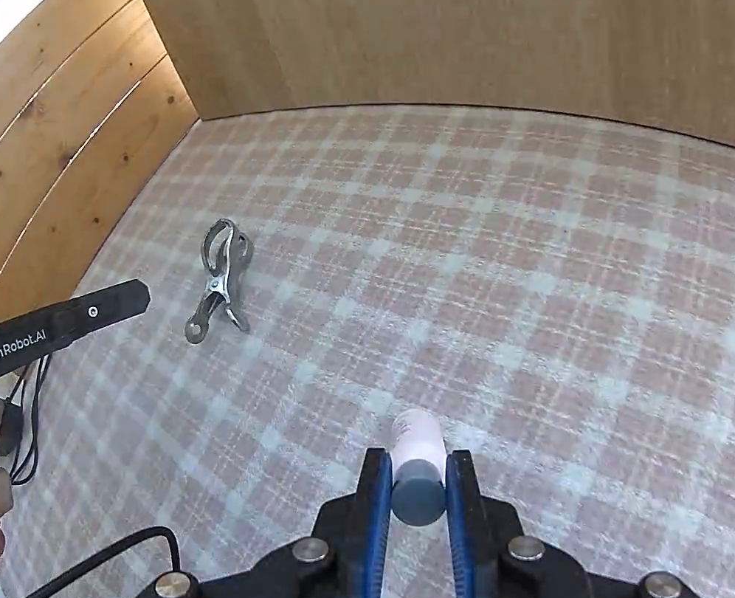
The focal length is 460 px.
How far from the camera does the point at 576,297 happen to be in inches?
7.42

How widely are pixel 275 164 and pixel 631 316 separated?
28.3cm

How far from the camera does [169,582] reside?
63 millimetres

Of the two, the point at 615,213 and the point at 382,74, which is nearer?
the point at 615,213

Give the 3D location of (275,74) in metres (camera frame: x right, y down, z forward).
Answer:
(-0.085, -0.200, 0.366)

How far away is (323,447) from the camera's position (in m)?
0.20

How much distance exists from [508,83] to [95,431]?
37.8 centimetres

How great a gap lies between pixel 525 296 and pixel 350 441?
10.5cm

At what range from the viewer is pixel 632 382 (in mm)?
159

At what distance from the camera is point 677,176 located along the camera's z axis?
19.6 centimetres

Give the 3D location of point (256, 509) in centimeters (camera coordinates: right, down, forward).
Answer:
(-5.7, 10.2, 20.2)

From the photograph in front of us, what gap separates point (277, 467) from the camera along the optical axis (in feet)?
0.69

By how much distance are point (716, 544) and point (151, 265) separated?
418mm

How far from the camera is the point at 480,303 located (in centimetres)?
20.9

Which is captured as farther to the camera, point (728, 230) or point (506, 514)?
point (728, 230)

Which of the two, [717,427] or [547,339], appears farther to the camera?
[547,339]

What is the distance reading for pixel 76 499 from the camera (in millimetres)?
267

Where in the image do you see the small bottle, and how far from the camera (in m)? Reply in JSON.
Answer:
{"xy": [416, 435], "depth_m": 0.131}
